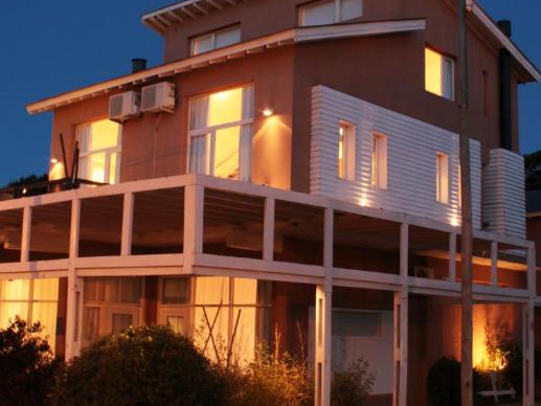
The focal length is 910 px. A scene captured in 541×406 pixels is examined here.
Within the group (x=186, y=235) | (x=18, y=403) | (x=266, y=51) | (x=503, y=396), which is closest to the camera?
(x=186, y=235)

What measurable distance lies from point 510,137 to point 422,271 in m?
5.96

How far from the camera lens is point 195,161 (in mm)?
19397

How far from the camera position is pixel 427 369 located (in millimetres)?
21049

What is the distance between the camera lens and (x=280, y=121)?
17.6 meters

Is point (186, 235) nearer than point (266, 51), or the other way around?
point (186, 235)

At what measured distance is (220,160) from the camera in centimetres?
1895

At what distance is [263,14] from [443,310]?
8584 millimetres

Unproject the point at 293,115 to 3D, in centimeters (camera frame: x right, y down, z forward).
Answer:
(44, -168, 1750)

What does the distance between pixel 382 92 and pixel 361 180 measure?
2266 mm

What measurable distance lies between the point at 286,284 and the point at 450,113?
23.8 ft

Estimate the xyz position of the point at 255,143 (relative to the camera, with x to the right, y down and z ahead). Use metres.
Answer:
(-0.29, -1.18, 18.11)

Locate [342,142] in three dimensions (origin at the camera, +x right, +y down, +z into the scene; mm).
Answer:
(1484, -1237, 18706)

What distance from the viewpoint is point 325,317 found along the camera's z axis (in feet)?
47.2

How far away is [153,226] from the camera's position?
58.5 ft

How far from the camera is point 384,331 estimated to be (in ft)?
66.1

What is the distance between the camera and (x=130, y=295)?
2035 centimetres

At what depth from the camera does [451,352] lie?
21.9 meters

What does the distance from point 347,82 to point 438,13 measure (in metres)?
4.96

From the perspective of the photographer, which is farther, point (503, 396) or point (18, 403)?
point (503, 396)

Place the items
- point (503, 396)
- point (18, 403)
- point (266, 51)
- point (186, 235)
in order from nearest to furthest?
1. point (186, 235)
2. point (18, 403)
3. point (266, 51)
4. point (503, 396)

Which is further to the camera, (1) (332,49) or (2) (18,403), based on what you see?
(1) (332,49)

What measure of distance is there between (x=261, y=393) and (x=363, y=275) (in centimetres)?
264
